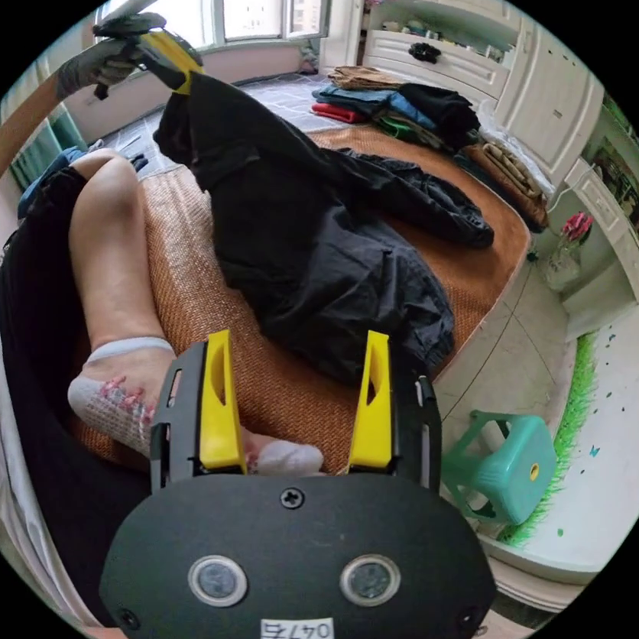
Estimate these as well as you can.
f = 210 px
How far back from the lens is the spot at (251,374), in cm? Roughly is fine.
About 22cm.
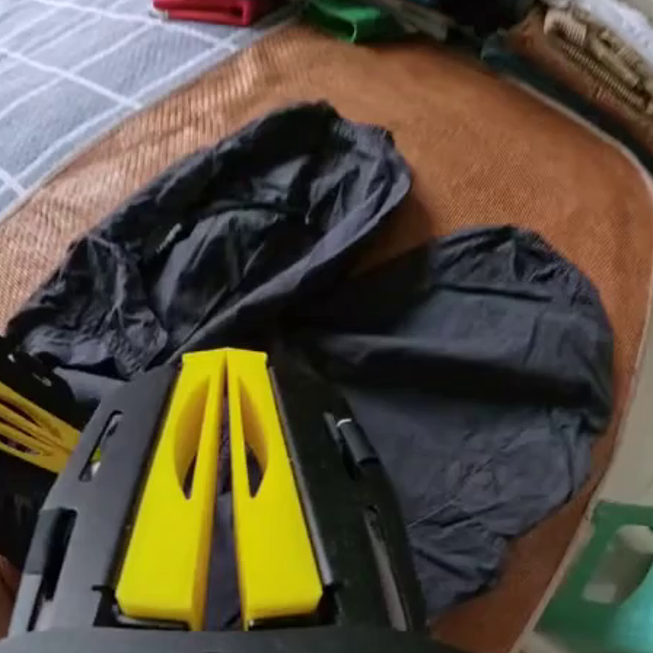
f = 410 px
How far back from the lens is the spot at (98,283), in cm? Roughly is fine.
About 35cm.
